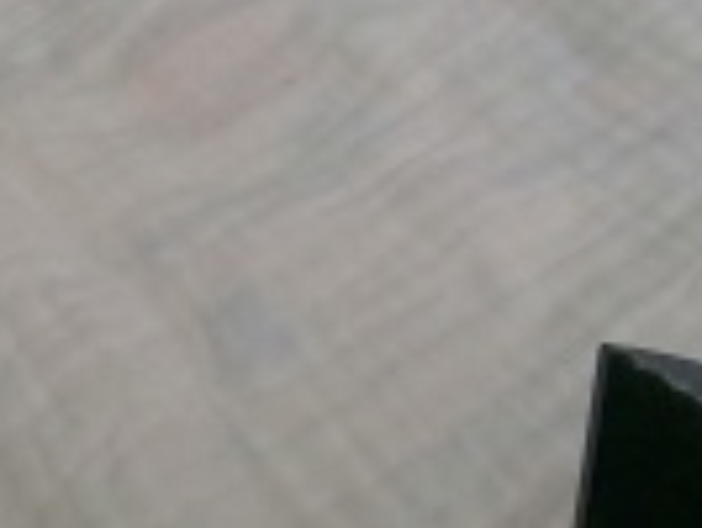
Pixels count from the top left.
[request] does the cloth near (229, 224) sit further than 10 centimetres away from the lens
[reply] yes
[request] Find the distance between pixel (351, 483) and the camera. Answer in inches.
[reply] 6.4 inches
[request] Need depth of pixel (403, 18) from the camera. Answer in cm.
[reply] 23.4 centimetres
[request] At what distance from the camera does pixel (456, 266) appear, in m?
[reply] 0.191 metres
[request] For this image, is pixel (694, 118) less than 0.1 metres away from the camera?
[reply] no
